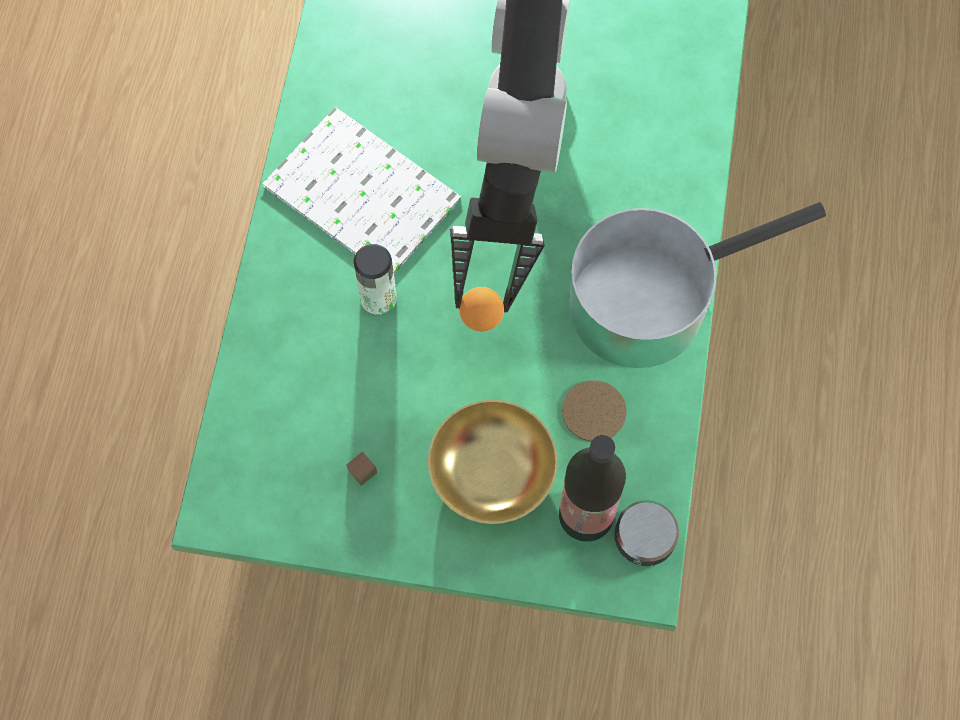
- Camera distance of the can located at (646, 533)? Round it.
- As far as I can tell, the can located at (646, 533) is 2.0 metres from the camera.
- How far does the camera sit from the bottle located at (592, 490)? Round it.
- In camera coordinates, the bottle located at (592, 490) has a depth of 1.8 metres.
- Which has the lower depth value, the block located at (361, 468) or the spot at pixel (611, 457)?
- Out of the block located at (361, 468) and the spot at pixel (611, 457), closest to the camera is the spot at pixel (611, 457).
